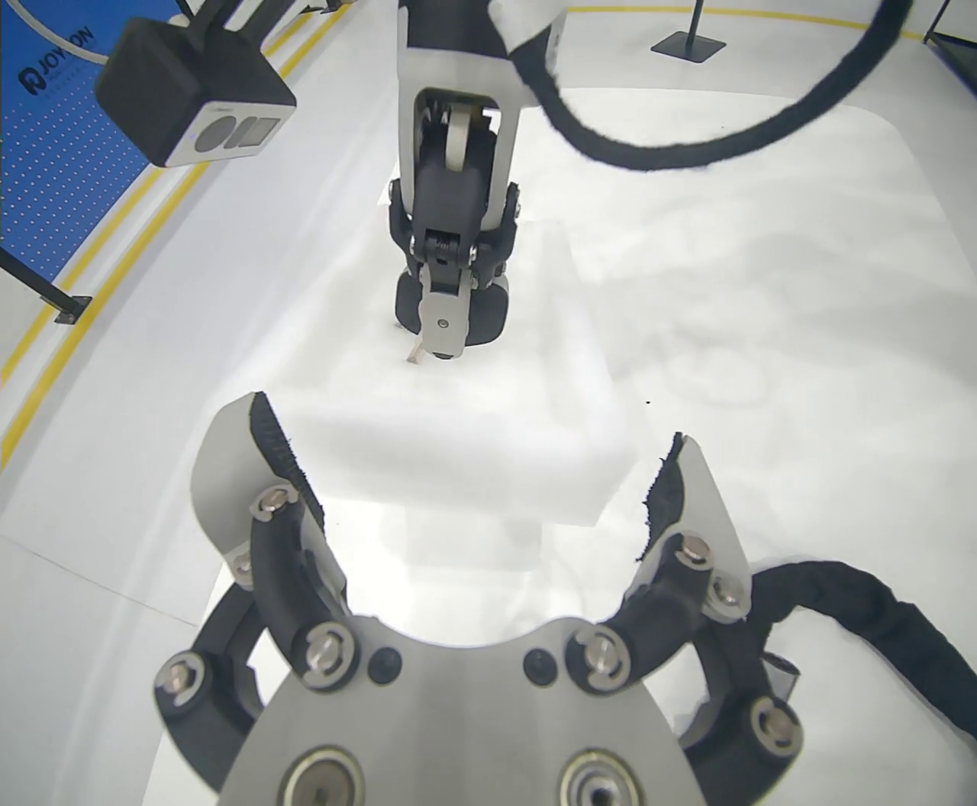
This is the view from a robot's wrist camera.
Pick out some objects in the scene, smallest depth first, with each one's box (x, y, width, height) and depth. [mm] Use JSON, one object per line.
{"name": "black camera", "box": [95, 0, 202, 167], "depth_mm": 99}
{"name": "black metal stand", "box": [651, 0, 75, 63], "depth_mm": 1646}

